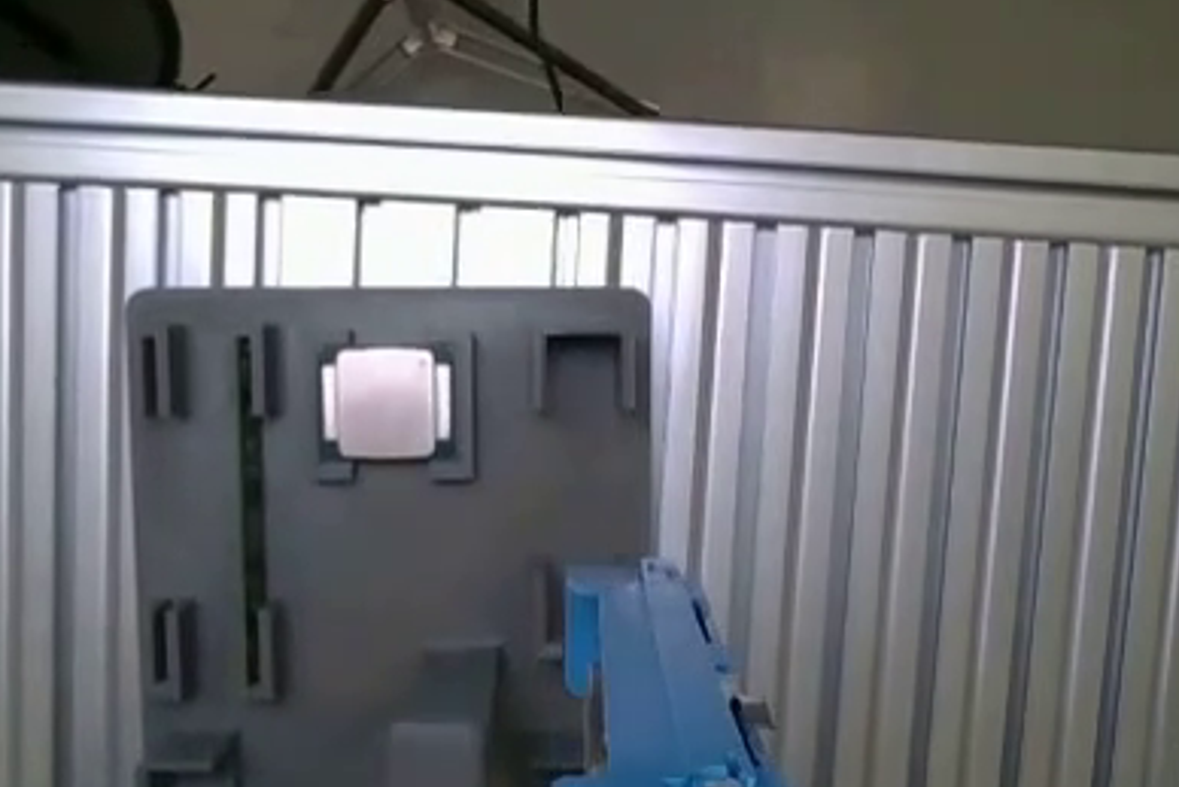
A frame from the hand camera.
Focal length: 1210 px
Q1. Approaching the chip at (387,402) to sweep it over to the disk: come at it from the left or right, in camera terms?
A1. left

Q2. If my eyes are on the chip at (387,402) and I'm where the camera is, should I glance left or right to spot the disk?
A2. right

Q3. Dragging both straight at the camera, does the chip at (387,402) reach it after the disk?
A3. yes

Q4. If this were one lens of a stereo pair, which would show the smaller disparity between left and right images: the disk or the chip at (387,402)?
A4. the chip

